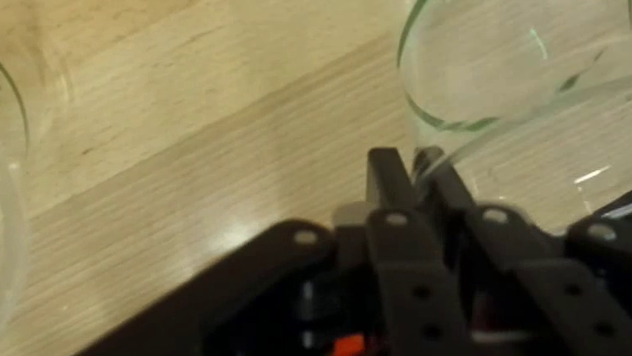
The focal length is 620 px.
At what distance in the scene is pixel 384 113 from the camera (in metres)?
0.248

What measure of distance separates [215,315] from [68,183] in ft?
0.560

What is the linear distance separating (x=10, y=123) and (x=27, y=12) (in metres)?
0.043

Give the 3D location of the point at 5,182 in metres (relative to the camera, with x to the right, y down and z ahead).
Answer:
(-0.121, 0.002, 0.240)

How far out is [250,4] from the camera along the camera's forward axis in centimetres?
22.7

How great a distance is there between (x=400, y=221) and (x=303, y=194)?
13.5 cm

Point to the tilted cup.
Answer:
(547,31)

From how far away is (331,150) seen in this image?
25.1 centimetres

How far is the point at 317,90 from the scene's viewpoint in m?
0.242

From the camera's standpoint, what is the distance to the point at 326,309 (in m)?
0.118

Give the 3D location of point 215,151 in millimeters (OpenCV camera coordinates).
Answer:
(-40, -10, 246)

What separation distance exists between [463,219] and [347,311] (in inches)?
1.22

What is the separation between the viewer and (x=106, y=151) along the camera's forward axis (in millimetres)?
241

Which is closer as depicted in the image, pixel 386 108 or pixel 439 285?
pixel 439 285

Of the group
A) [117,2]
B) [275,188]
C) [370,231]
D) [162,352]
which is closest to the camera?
[162,352]

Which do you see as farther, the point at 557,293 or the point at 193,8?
the point at 193,8

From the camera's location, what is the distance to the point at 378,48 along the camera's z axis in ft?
0.784

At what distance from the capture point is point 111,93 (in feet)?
0.765
